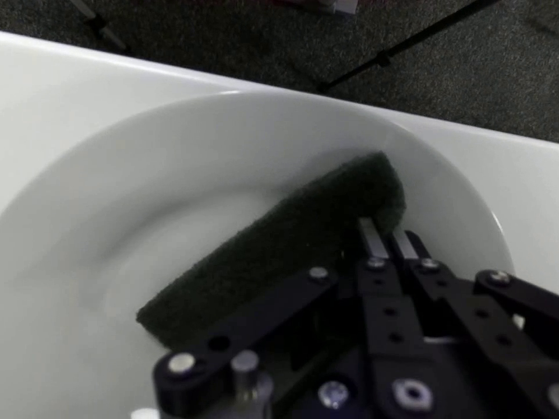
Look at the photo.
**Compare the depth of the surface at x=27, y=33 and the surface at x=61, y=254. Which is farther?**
The surface at x=27, y=33 is further.

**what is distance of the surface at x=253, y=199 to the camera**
It's about 0.170 m away.

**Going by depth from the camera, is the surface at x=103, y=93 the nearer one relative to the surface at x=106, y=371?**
yes

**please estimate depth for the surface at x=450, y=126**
Depth: 0.176 m.

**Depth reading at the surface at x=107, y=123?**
Depth: 0.158 m.

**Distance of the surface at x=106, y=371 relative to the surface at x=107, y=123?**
Close to 0.109 m.

